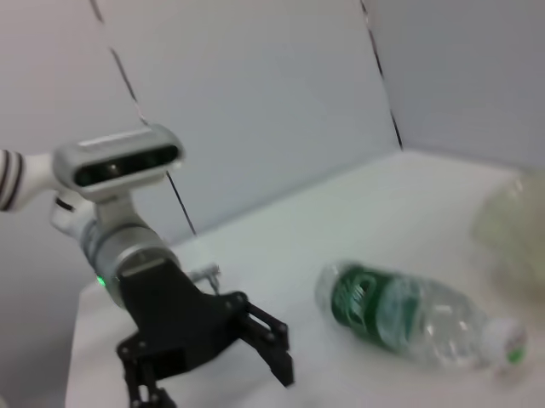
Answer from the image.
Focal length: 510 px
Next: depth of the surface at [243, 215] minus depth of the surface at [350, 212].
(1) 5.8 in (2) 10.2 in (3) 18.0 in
1
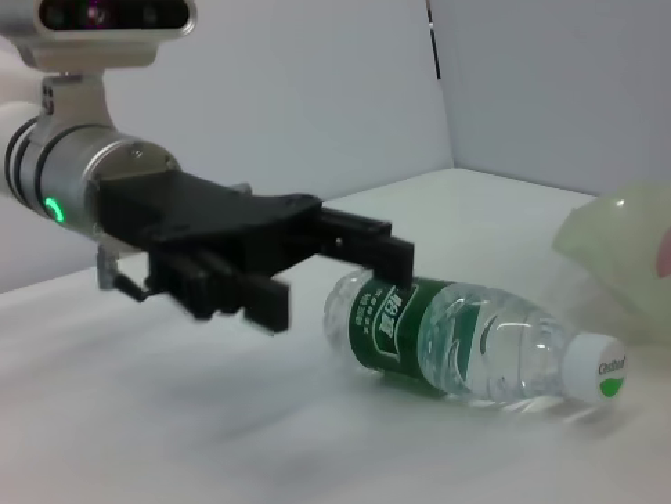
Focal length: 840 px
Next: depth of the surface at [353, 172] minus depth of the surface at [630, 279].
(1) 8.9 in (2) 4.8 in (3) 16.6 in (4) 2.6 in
3
